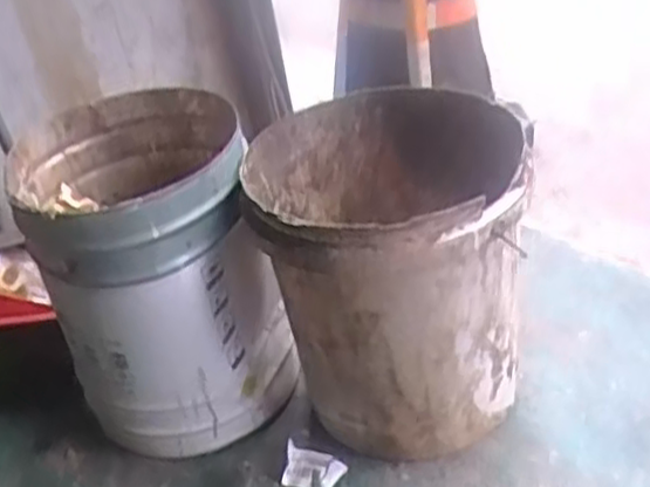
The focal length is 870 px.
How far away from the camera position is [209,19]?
1292mm

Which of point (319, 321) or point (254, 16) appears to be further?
point (254, 16)

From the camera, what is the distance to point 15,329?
1064mm

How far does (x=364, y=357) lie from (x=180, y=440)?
0.25 m

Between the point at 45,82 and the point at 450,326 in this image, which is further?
the point at 45,82

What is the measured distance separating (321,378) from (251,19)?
56.8cm

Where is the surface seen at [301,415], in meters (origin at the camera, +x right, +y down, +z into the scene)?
(-0.027, 0.197, 0.998)

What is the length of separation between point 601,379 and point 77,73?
2.721ft

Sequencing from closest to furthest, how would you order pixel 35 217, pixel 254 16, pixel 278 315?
pixel 35 217 → pixel 278 315 → pixel 254 16

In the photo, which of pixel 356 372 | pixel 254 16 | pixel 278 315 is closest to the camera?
pixel 356 372

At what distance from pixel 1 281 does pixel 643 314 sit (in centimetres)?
89.4

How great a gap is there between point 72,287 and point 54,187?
166 millimetres

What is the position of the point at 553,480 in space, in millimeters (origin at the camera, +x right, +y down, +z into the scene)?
(235, 244, 885)

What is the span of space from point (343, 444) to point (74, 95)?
0.66 m

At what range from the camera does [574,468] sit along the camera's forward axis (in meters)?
0.90

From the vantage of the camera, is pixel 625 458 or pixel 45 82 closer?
pixel 625 458

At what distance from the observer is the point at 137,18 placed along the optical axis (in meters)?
1.29

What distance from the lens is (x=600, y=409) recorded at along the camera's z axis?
952 millimetres

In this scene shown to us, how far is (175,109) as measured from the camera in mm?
1010

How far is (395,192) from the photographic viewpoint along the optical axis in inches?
39.77

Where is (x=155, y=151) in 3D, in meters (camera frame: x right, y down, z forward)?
(-0.203, -0.110, 1.043)

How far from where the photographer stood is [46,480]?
986 millimetres

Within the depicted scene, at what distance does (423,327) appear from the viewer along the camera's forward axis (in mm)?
836
